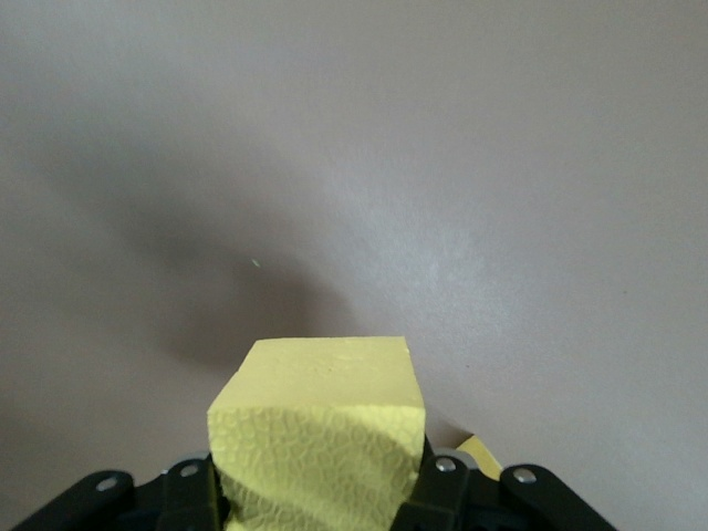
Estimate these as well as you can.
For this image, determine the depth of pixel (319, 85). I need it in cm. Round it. It's roughly 24 cm from the lens.
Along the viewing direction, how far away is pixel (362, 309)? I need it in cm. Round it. Around 26 cm.
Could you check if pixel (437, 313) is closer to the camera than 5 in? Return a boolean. false
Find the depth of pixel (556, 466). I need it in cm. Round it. That's 28 cm.
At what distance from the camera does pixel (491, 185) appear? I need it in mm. Approximately 258 mm.
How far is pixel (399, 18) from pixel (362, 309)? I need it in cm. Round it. 17 cm
